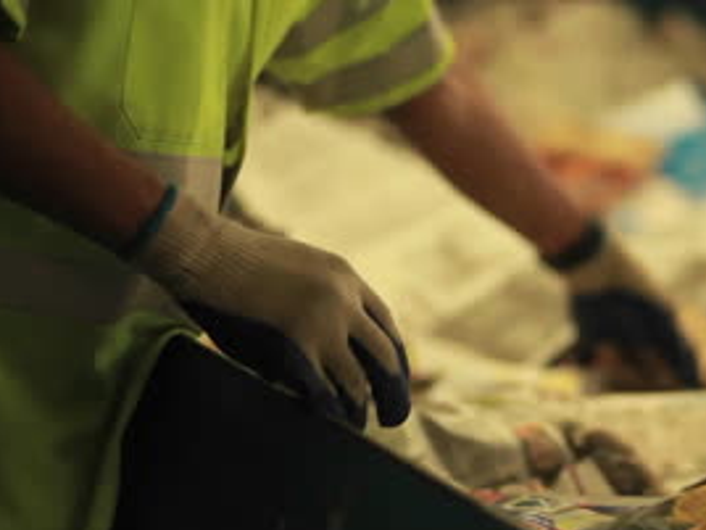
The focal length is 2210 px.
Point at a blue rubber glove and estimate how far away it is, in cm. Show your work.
Pixel: (280, 309)
Edges: (151, 222), (409, 399)
Size in pixels = sqrt((409 - 151)^2 + (399 - 222)^2) = 313 px
True size: about 19.0 cm
Distance from the camera = focal length * true size / size in pixels = 2210 * 19.0 / 313 = 134.2 cm
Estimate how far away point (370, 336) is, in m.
1.351
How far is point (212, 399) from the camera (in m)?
1.390
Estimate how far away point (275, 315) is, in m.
1.338
